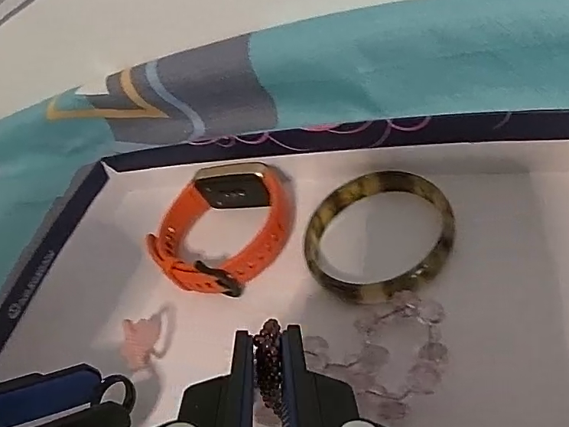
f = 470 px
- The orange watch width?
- 66 millimeters
